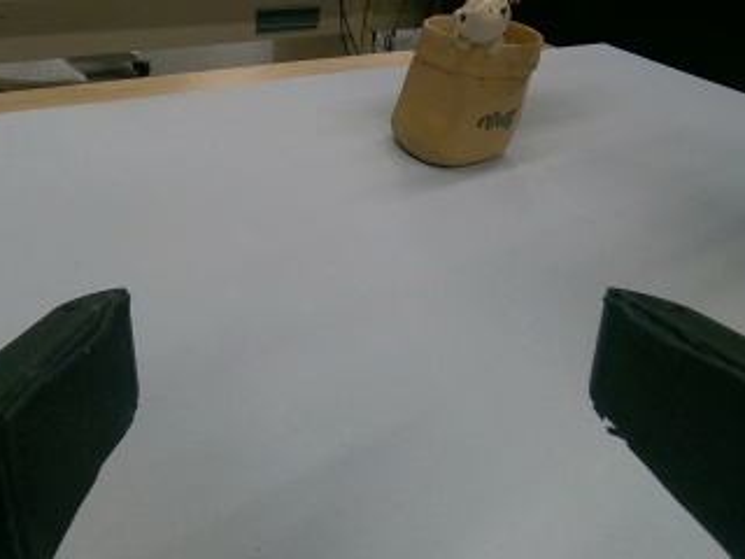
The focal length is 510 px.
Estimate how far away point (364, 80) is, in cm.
44.8
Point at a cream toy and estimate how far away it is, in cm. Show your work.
Location: (480, 26)
Edges: (457, 27), (506, 27)
Size in the image = 506 − 457 = 49 px
Real size ≈ 2.6 cm
Distance from the camera = focal length × real size ÷ size in the image = 510 × 2.6 ÷ 49 = 27.1 cm
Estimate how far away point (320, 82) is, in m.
0.44
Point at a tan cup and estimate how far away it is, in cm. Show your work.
Location: (459, 103)
Edges: (407, 70), (520, 108)
Size in the image = √((520 − 407)² + (108 − 70)²) = 119 px
Real size ≈ 7.5 cm
Distance from the camera = focal length × real size ÷ size in the image = 510 × 7.5 ÷ 119 = 32.1 cm
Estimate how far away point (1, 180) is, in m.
0.28
